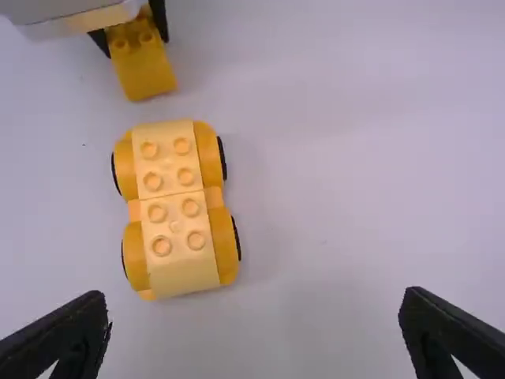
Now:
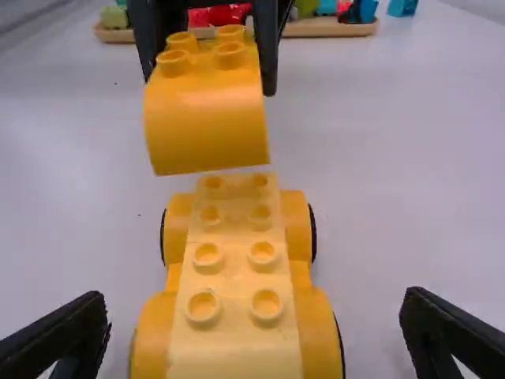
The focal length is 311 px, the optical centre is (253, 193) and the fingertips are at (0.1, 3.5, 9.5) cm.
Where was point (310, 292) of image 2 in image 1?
[221, 209]
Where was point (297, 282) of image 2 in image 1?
[213, 207]
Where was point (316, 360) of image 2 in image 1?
[224, 252]
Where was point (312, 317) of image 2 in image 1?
[220, 225]
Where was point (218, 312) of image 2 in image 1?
[169, 248]
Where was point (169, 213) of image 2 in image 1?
[116, 157]
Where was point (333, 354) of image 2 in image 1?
[232, 244]
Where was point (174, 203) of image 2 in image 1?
[119, 149]
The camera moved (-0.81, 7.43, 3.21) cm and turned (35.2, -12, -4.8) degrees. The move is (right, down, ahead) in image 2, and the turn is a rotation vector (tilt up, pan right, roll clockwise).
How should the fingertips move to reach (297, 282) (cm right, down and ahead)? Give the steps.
Same point in image 1: (213, 207)
Lens distortion: small
With the camera's turn undone = (213, 207) rotated by (-35.2, 12, 4.8) degrees = (268, 432)
Parallax in y = 432 - 282 = 150 px
Pixels from centre = 432 - 193 = 239 px
Depth = (focal length * move down - pixels from centre * move ahead) / parallax = (311 * 7.43 - 239 * 3.21) / 150 = (2310.73 - 767.19) / 150 = 1543.54 / 150 = 10.3 cm
Right of the camera = (x - centre x) * depth / focal length = (297 - 253) * 10.3 / 311 = 1.5 cm
Down from the camera = (y - centre y) * depth / focal length = (282 - 193) * 10.3 / 311 = 2.9 cm
From the fingertips = (right, down, depth) - fingertips = (1.5, 2.9, 10.3) - (0.1, 3.5, 9.5) = (1.4, -0.6, 0.8) cm
Between the fingers? maybe
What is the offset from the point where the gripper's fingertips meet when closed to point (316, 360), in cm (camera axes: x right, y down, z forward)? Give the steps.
Same point in image 1: (224, 252)
Lens distortion: small
With the camera's turn undone = (224, 252) rotated by (-35.2, 12, 4.8) degrees = (276, 514)
Parallax in y = 514 - 360 = 154 px
Pixels from centre = 514 - 193 = 321 px
Depth = (focal length * move down - pixels from centre * move ahead) / parallax = (311 * 7.43 - 321 * 3.21) / 154 = (2310.73 - 1030.41) / 154 = 1280.32 / 154 = 8.3 cm
Right of the camera = (x - centre x) * depth / focal length = (316 - 253) * 8.3 / 311 = 1.7 cm
Down from the camera = (y - centre y) * depth / focal length = (360 - 193) * 8.3 / 311 = 4.5 cm
From the fingertips = (right, down, depth) - fingertips = (1.7, 4.5, 8.3) - (0.1, 3.5, 9.5) = (1.6, 1.0, -1.2) cm
Between the fingers? yes
